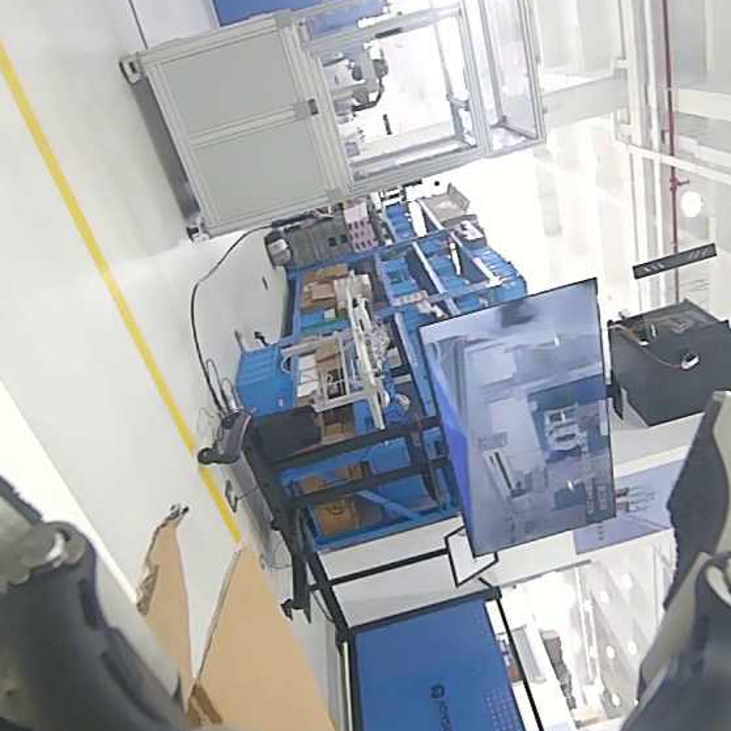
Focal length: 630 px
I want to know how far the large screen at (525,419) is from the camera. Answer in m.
approx. 2.953 metres
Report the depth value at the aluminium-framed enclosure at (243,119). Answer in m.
approx. 3.041 metres
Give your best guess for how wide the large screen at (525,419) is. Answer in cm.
approx. 78.5 centimetres
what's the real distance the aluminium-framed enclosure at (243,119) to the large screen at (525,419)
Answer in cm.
approx. 199.1 centimetres
